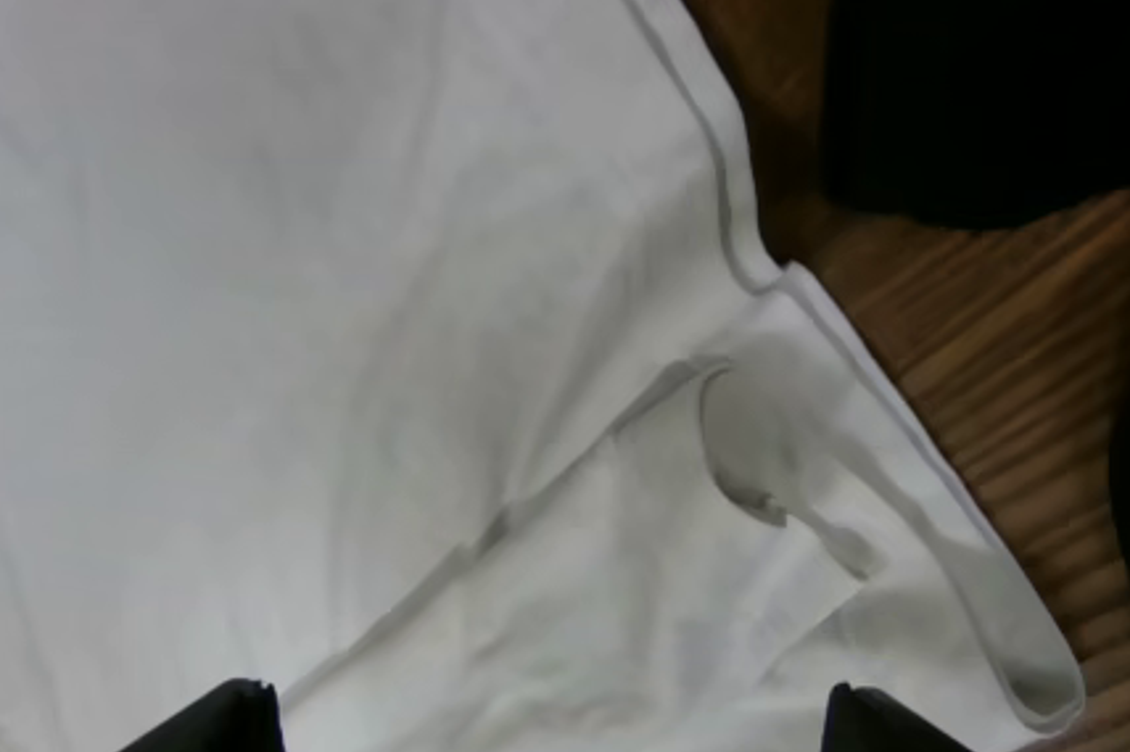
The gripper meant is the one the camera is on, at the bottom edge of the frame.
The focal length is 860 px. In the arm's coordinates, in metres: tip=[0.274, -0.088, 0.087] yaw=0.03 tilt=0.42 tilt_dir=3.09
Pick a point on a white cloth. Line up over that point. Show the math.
White cloth: at (257, 257)
Where the gripper would land: (750, 409)
Gap right in the picture ≈ -0.130 m
Gap up in the picture ≈ 0.020 m
Picture right, in the arm's axes = (cos(yaw), sin(yaw)) = (cos(0.03), sin(0.03)) = (1.000, 0.030)
Picture up, in the arm's axes = (-sin(yaw), cos(yaw)) = (-0.030, 1.000)
Move = gap right × picture right + gap up × picture up = -0.130 × (1.000, 0.030) + 0.020 × (-0.030, 1.000) = (-0.131, 0.016) m
Goal = tip + move = (0.274, -0.088) + (-0.131, 0.016) = (0.143, -0.072) m
Length of the move = √((-0.131)² + 0.016²) = 0.132 m
Lined up to begin with (within 0.02 m)? 0.132 ≥ 0.02, so no
